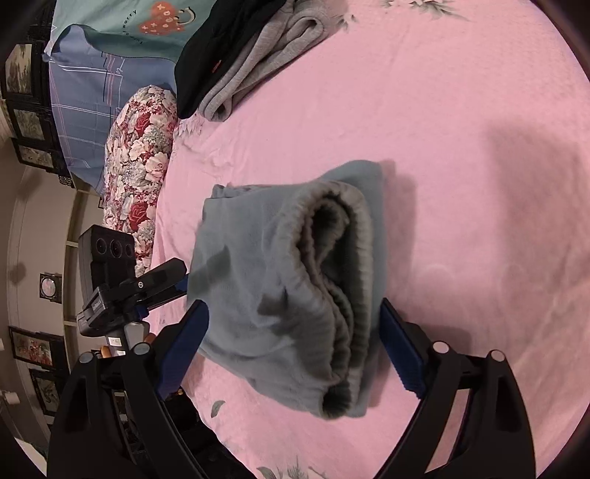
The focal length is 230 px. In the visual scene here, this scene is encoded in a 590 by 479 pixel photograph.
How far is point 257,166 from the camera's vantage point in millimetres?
231

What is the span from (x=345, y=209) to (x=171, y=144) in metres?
0.67

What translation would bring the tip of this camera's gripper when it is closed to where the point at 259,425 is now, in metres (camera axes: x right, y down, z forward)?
(-0.028, 0.119, 0.013)

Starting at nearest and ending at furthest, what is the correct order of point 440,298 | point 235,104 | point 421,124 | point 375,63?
point 440,298, point 421,124, point 375,63, point 235,104

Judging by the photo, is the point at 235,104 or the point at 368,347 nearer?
the point at 368,347

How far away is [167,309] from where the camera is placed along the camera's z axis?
0.36 m

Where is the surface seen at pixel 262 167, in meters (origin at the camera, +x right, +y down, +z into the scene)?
(-0.031, -0.075, 0.224)

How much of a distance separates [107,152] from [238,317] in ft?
3.27

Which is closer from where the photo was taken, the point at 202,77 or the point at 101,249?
the point at 101,249

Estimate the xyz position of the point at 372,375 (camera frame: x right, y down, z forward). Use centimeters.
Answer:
(4.3, 7.3, 10.1)

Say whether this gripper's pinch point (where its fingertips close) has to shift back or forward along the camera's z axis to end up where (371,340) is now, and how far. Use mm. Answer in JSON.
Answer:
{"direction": "back", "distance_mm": 26}

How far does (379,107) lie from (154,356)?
0.638 ft

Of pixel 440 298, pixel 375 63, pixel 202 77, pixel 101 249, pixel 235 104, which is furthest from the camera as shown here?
pixel 235 104

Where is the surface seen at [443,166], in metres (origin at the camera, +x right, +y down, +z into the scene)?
(0.084, -0.041, 0.101)

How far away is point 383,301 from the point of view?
0.342 feet

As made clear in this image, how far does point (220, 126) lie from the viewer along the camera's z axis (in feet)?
1.07

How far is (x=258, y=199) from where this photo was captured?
17.6 centimetres

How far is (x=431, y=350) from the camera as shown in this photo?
0.220ft

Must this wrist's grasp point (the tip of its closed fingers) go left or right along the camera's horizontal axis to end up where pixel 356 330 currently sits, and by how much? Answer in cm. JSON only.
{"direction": "right", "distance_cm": 3.1}

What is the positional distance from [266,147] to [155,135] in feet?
1.68

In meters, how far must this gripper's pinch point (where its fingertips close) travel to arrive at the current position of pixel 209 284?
0.12

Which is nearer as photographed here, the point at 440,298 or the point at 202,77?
the point at 440,298

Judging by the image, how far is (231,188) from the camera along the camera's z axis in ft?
0.77

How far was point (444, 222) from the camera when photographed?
9.7cm

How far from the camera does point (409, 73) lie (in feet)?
0.39

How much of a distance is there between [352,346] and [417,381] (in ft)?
0.14

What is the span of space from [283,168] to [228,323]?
144 millimetres
